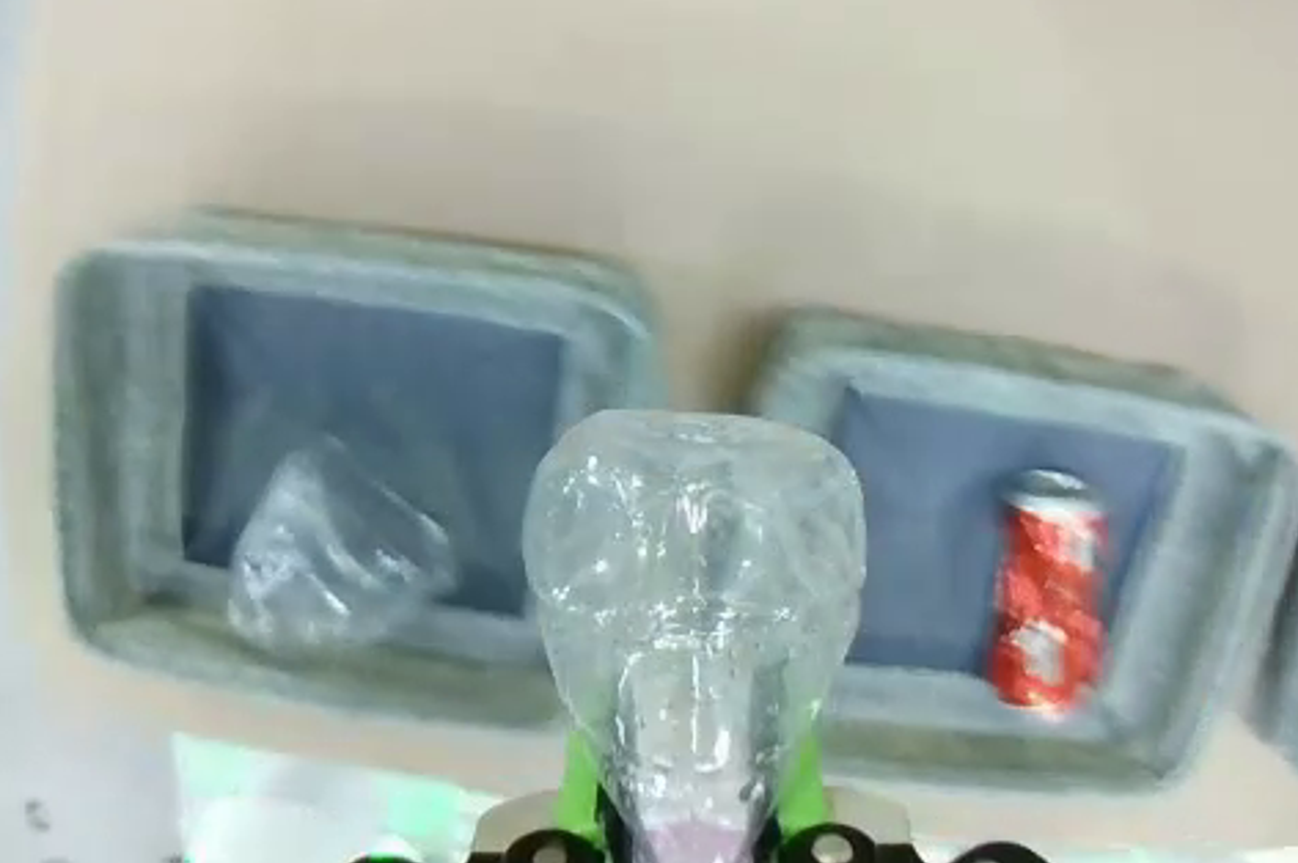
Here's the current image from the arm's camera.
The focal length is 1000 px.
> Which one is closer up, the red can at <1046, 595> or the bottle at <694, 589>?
the bottle
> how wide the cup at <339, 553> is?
9 centimeters
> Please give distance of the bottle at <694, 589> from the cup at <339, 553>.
40 centimeters
